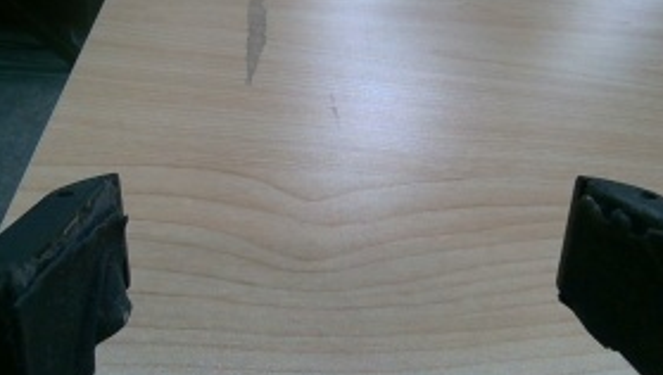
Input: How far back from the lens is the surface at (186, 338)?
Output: ~128 mm
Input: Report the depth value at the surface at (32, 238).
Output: ~69 mm
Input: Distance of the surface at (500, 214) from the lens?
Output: ~182 mm
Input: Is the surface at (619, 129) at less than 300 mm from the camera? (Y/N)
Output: Y
